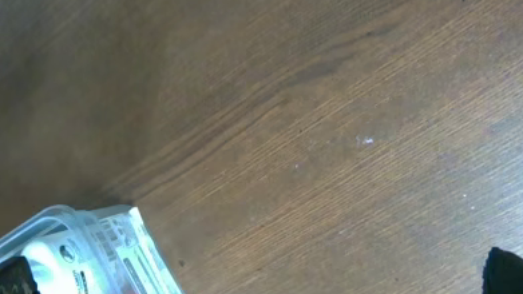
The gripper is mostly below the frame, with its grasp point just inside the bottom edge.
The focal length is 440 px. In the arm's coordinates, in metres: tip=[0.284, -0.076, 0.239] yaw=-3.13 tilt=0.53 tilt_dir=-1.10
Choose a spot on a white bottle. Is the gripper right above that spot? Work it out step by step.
White bottle: pixel (68, 283)
Spot straight below the gripper: (325, 182)
Offset right in the image ≈ -0.162 m
Offset up in the image ≈ -0.065 m
Image right, in the arm's axes = (cos(yaw), sin(yaw)) = (cos(-3.13), sin(-3.13)) = (-1.000, -0.012)
Image up, in the arm's axes = (-sin(yaw), cos(yaw)) = (0.012, -1.000)
Move = offset right × image right + offset up × image up = -0.162 × (-1.000, -0.012) + (-0.065) × (0.012, -1.000) = (0.161, 0.067) m
Goal = tip + move = (0.284, -0.076) + (0.161, 0.067) = (0.445, -0.009) m
Length of the move = √(0.161² + 0.067²) = 0.174 m
Lined up (within 0.02 m)? 0.174 ≥ 0.02, so no
